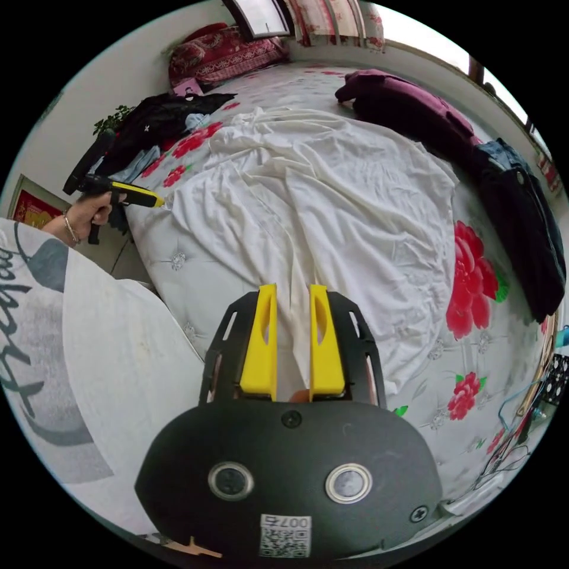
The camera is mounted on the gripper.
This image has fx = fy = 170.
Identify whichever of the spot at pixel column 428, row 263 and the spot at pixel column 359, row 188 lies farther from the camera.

The spot at pixel column 359, row 188.

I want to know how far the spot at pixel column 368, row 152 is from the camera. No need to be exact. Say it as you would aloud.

Twenty-eight centimetres.

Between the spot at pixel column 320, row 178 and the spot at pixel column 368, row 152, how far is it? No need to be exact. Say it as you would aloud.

Sixteen centimetres.

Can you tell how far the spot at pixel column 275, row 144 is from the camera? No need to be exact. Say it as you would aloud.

Thirty-three centimetres.

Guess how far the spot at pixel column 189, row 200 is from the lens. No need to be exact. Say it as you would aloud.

Thirty-two centimetres.

